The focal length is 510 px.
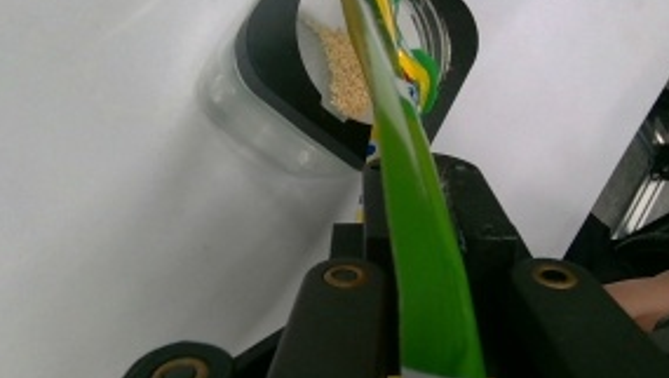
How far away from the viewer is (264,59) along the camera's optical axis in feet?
0.506

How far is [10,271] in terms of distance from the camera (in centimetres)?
19.7

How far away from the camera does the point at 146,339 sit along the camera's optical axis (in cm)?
21.7

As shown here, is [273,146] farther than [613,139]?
No

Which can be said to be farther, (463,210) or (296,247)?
(296,247)

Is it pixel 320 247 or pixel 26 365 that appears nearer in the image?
pixel 26 365

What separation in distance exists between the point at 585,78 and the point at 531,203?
0.097 meters

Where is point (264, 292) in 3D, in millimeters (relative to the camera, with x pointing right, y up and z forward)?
(-32, -48, 239)

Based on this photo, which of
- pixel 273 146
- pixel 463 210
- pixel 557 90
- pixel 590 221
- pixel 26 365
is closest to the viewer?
pixel 463 210

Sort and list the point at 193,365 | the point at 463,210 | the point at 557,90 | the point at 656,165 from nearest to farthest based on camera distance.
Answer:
the point at 193,365
the point at 463,210
the point at 557,90
the point at 656,165

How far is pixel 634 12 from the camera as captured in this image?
1.160 ft

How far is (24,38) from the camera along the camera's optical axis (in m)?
0.200

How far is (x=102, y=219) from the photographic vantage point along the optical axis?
0.690 ft

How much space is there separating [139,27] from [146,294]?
4.39 inches

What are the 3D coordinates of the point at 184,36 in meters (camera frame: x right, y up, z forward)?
(-0.065, 0.066, 0.224)

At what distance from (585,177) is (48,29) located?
0.312m

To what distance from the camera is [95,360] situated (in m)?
0.208

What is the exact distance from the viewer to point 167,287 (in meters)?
0.220

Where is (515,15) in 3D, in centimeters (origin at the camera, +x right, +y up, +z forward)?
(11.1, 10.6, 30.5)

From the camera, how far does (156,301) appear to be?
0.218 metres

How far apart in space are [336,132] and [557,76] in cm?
22.0

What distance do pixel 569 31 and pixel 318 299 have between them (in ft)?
1.052

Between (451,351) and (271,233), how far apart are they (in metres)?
0.174
